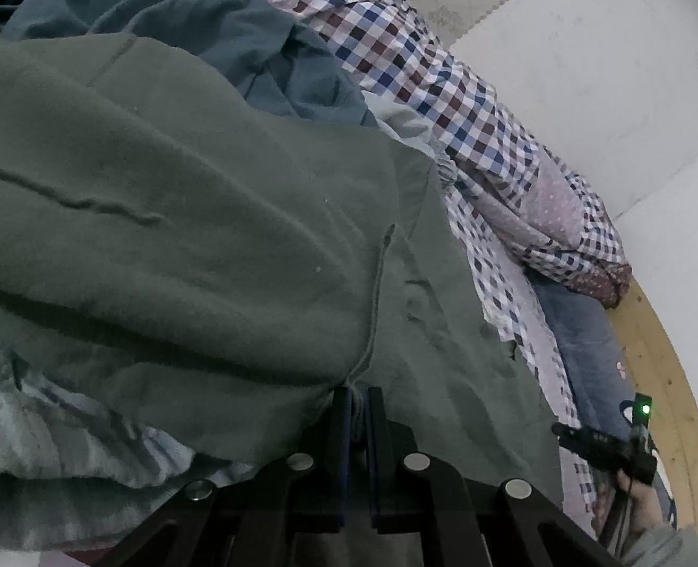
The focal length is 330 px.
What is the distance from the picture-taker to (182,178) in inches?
3.32

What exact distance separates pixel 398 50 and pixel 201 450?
2.124ft

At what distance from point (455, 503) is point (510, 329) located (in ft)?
1.561

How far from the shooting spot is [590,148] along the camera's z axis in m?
0.977

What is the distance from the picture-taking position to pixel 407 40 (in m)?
0.491

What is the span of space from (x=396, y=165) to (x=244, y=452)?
188 millimetres

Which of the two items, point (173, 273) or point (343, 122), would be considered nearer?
point (173, 273)

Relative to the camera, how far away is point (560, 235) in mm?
732

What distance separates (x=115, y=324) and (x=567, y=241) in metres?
0.943

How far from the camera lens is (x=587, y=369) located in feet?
2.267

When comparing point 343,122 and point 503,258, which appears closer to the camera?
point 343,122

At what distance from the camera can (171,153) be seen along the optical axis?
0.083 meters

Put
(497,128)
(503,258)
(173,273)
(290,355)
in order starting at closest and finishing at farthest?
(173,273) < (290,355) < (497,128) < (503,258)

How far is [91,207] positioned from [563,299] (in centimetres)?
110.0

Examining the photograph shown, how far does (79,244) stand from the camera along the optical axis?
0.062 m

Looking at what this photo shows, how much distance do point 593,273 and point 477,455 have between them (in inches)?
37.08

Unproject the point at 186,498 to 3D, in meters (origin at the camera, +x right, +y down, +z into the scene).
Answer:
(-0.039, 0.050, 0.058)

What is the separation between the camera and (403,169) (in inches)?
8.35

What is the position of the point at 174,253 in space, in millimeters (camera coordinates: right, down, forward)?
(-47, -9, 80)

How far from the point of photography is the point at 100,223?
0.223ft

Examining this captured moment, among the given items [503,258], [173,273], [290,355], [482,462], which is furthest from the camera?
[503,258]

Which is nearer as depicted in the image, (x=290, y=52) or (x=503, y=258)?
(x=290, y=52)

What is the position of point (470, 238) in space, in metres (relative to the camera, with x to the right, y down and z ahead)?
(0.210, -0.081, 0.542)
